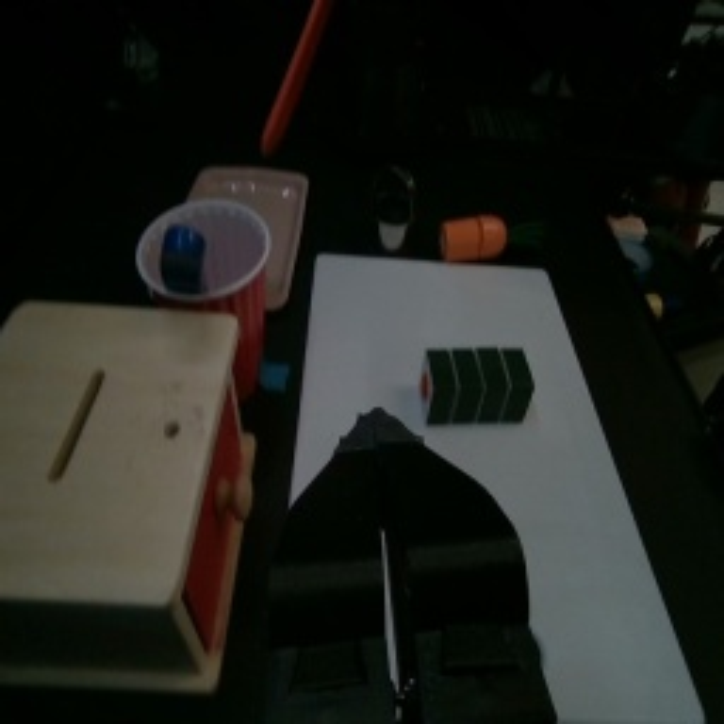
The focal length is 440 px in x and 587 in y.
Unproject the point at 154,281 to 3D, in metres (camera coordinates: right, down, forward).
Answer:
(-0.146, -0.047, 0.304)

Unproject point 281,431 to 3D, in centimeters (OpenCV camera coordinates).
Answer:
(-7.0, 4.0, 37.6)

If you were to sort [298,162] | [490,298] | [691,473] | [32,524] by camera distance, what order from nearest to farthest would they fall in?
[32,524]
[691,473]
[490,298]
[298,162]

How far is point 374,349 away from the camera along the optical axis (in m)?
0.437

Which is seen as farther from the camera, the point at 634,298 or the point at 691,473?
the point at 634,298

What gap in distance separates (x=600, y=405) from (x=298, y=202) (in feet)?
1.297

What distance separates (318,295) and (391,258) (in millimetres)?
102

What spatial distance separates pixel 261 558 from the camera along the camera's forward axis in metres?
0.317

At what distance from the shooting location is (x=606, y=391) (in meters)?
0.428

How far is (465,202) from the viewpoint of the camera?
0.598 meters

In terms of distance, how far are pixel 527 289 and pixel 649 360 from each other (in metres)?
0.136

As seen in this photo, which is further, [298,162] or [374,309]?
[298,162]

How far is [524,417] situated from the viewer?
1.303 feet

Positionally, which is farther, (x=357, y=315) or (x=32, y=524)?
(x=357, y=315)

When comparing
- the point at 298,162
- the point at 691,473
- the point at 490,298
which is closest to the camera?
the point at 691,473

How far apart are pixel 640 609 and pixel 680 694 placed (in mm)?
41

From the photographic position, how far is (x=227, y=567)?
302 mm

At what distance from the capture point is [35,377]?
250 mm

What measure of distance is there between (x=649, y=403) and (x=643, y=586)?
0.158 meters

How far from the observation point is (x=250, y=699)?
0.268 m

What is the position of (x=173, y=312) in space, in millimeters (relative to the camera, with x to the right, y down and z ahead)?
(-124, -28, 285)

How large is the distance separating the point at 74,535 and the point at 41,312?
0.440ft

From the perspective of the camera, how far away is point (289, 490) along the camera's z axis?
1.139ft
